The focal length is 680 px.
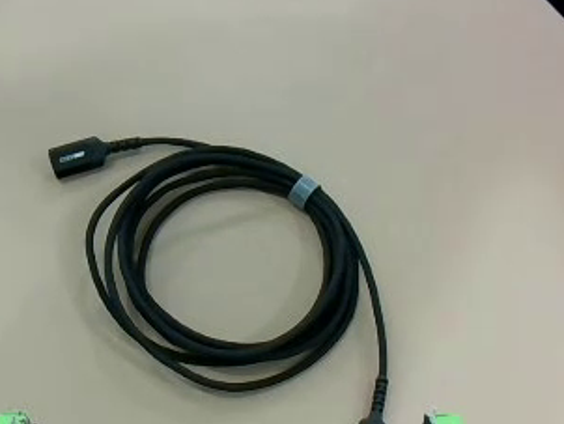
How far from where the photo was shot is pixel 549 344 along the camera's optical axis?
377 millimetres

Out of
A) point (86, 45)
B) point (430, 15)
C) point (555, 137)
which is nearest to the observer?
point (86, 45)

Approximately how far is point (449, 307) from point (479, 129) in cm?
14.8

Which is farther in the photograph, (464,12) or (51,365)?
(464,12)

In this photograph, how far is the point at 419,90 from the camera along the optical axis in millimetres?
478

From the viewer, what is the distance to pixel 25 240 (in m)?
0.356

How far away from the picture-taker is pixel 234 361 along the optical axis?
0.327 m

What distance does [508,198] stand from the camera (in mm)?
435

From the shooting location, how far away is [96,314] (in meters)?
0.339

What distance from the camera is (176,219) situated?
38.0 cm

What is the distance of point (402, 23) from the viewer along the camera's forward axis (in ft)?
1.709

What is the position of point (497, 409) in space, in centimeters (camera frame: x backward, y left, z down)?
(-34.8, -11.9, 10.5)

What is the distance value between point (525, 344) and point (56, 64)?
1.137ft

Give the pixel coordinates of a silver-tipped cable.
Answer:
(226, 264)

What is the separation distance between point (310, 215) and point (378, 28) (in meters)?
0.195

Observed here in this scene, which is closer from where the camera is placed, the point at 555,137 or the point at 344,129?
the point at 344,129

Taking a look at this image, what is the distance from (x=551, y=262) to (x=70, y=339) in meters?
0.294

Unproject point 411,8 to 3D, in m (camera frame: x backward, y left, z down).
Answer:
(-0.535, -0.108, -0.166)
